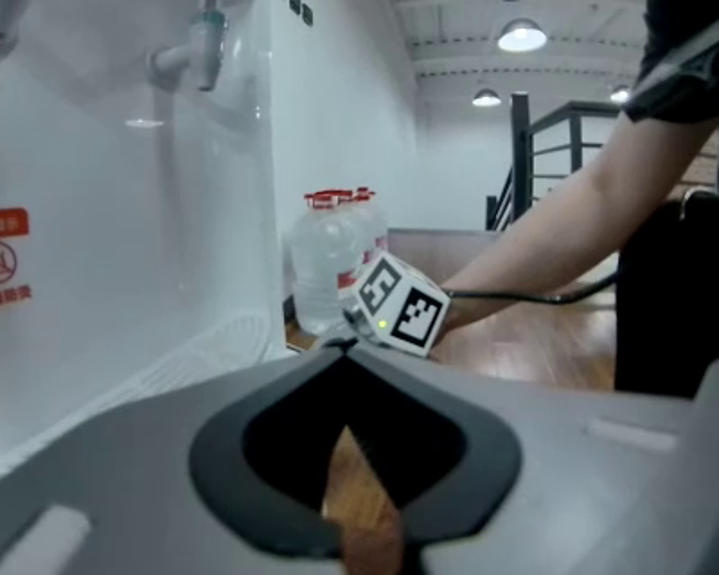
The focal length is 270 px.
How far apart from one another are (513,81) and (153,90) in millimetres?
4954

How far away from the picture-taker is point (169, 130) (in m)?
0.125

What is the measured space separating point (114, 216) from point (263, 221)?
4.69 inches

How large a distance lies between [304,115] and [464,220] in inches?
142.94

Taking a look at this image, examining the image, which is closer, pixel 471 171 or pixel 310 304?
pixel 310 304

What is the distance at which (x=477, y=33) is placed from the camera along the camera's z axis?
7.984ft

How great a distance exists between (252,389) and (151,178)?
138 millimetres

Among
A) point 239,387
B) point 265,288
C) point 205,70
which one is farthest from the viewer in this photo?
point 265,288

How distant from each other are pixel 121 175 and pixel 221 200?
0.267 ft

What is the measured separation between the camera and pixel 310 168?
102.9cm

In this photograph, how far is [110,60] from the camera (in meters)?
0.073

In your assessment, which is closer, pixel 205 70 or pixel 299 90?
pixel 205 70

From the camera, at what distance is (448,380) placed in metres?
0.088

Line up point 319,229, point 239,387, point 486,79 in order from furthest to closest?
1. point 486,79
2. point 319,229
3. point 239,387

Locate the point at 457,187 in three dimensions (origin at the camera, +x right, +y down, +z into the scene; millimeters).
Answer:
(1539, -1465, 3888)

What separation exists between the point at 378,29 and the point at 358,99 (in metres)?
1.016

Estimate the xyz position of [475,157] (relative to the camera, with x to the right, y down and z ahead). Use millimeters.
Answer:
(1822, -1884, 3681)

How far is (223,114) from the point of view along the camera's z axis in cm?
16.0

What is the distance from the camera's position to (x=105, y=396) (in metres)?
0.115

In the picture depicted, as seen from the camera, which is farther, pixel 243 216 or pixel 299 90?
pixel 299 90

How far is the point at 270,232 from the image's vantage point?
8.65 inches

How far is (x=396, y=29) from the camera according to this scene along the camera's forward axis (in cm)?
214.5

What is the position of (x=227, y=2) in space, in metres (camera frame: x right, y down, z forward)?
(-0.098, -0.216, 0.118)
